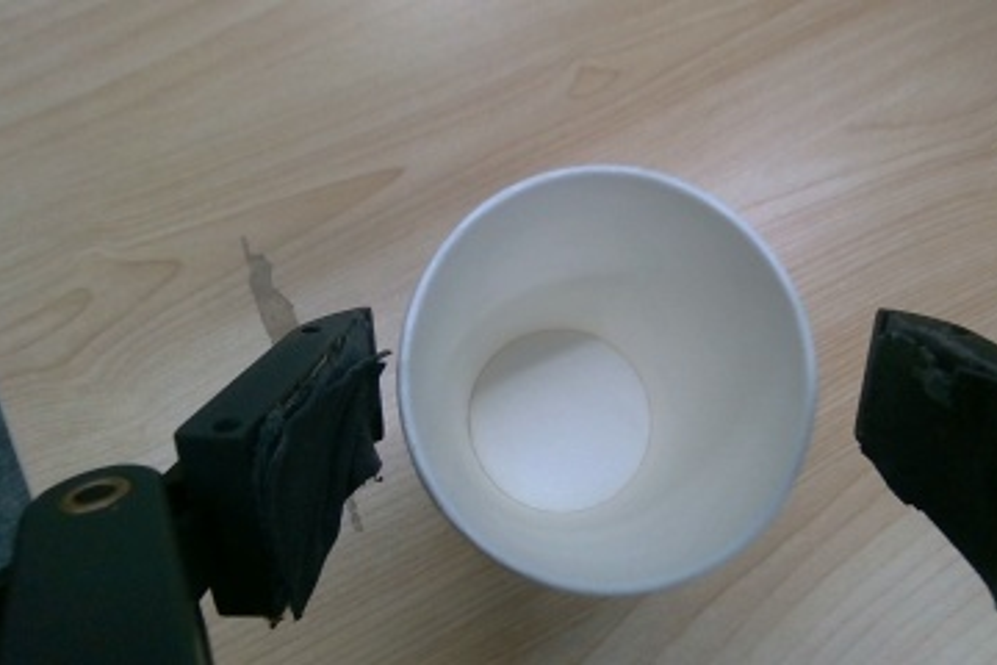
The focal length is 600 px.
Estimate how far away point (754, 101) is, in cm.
21.6
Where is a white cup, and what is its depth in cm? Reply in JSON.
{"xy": [605, 375], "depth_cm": 17.9}
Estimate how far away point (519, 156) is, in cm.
19.9
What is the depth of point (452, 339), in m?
0.130
